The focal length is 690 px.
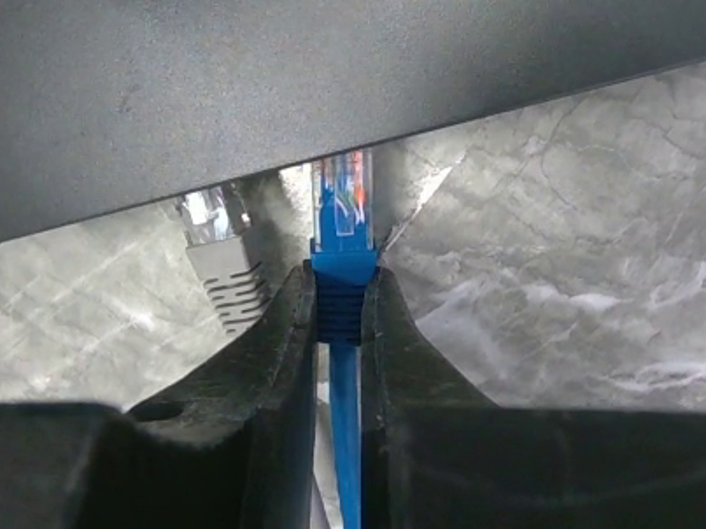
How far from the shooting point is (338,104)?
0.390ft

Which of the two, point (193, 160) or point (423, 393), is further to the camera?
point (193, 160)

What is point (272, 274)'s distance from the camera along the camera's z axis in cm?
15.8

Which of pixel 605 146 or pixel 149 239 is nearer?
pixel 605 146

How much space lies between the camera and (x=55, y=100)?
128mm

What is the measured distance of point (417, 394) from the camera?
8.1 cm

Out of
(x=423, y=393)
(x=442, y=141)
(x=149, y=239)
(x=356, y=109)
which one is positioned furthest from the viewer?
(x=149, y=239)

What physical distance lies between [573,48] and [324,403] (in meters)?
0.068

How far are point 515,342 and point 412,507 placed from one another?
123mm

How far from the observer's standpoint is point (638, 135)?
130 mm

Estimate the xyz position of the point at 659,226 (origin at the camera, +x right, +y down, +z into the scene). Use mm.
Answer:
(61, -8, 135)

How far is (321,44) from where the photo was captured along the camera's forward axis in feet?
0.380

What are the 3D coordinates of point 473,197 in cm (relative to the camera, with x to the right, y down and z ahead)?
(2.5, -1.4, 14.2)

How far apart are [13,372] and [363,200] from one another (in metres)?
0.112

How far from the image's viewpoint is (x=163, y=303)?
16.8cm

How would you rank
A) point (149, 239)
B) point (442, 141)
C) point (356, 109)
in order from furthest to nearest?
point (149, 239) > point (442, 141) > point (356, 109)

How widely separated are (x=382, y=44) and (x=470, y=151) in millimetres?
35

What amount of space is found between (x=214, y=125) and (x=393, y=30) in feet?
0.122

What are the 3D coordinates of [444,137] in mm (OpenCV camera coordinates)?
(19, -26, 139)

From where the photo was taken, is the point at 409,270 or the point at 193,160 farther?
the point at 409,270

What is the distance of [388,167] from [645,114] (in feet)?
0.170

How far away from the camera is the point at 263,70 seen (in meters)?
0.120

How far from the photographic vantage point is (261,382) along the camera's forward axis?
8.5cm
